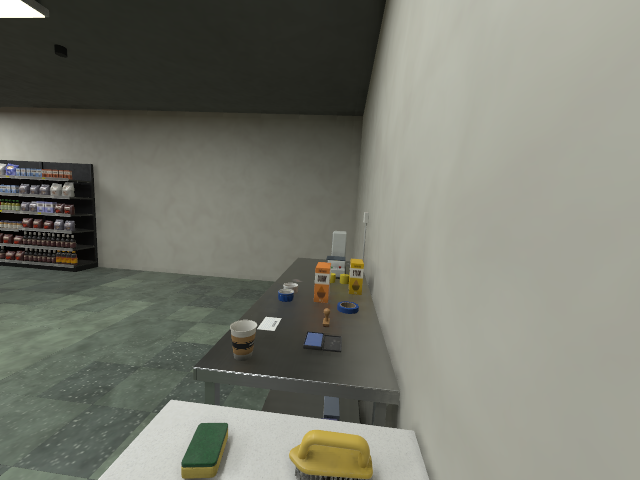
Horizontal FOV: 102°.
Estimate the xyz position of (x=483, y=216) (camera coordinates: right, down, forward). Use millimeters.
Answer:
(241, -35, 383)

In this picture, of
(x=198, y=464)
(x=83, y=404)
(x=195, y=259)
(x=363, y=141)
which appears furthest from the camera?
(x=195, y=259)

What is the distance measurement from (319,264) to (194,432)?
1012 mm

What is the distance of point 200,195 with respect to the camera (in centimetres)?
483.2

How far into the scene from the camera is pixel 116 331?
276.5 cm

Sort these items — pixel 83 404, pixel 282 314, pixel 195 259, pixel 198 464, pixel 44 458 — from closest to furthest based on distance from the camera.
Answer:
pixel 198 464 → pixel 282 314 → pixel 44 458 → pixel 83 404 → pixel 195 259

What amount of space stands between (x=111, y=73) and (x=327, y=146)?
310.4 centimetres

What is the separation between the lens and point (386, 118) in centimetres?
149.8

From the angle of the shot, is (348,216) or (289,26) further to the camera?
(348,216)

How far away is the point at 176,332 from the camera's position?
110.86 inches

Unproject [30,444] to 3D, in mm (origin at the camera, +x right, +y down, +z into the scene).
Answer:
(-1646, 1163, 1479)

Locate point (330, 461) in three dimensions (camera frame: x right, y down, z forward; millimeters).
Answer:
(20, 426, 501)

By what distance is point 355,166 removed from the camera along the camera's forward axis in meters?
4.509

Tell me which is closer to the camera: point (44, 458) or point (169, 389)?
point (44, 458)

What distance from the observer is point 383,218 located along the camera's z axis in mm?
1353

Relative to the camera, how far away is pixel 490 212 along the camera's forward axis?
36.5cm

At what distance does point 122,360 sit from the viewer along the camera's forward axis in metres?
2.283

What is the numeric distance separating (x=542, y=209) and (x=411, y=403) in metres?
0.600

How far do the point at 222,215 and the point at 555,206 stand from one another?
5037 millimetres

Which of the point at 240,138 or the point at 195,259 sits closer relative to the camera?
the point at 240,138

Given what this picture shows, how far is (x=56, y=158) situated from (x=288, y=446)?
22.964ft

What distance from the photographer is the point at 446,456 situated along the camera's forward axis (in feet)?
1.474

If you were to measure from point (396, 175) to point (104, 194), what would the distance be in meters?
5.982
